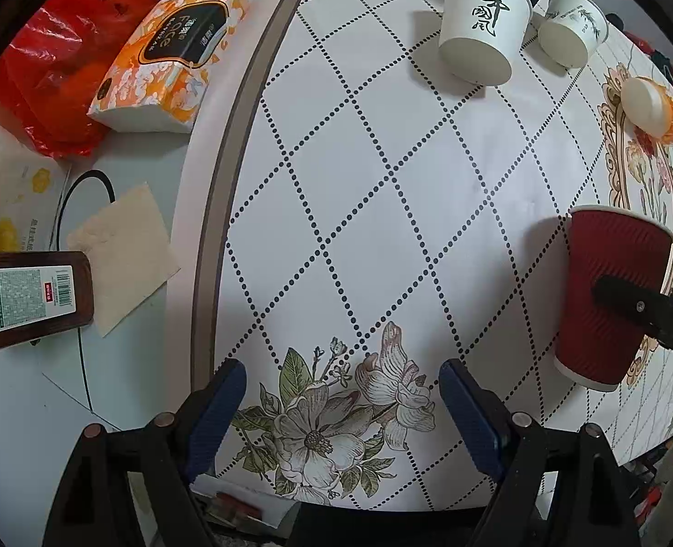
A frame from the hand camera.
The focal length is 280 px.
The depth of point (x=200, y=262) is 18 cm.
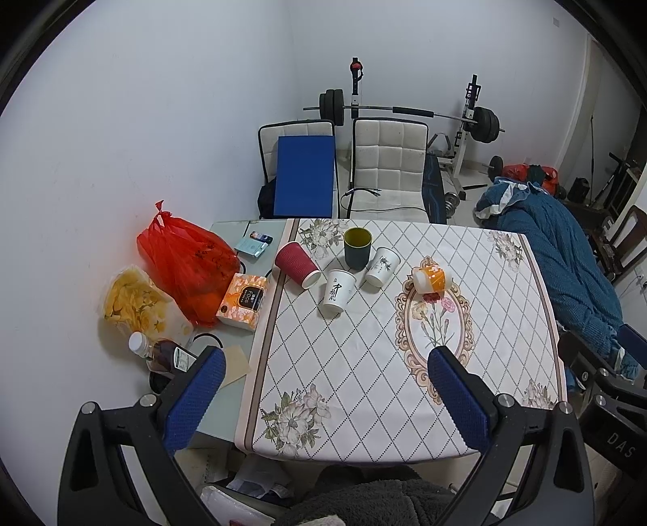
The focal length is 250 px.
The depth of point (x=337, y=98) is 155 cm.
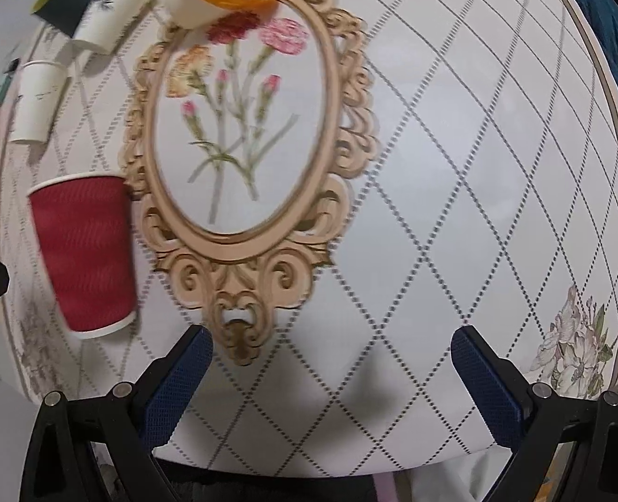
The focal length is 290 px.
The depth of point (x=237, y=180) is 19 cm.
